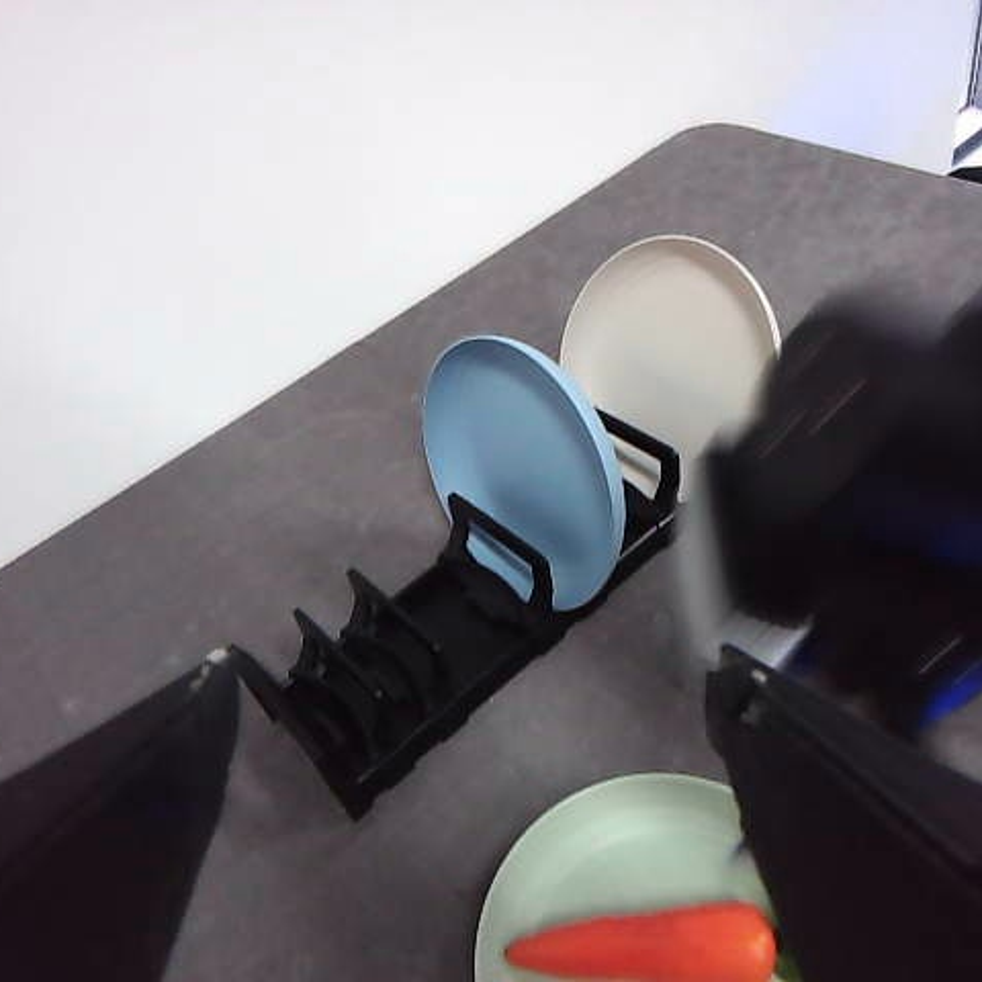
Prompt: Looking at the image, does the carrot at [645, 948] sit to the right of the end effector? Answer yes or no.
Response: Yes.

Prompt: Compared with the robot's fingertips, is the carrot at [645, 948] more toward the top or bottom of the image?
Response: Bottom.

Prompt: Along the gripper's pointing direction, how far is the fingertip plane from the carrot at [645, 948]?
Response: ~10.3 inches.

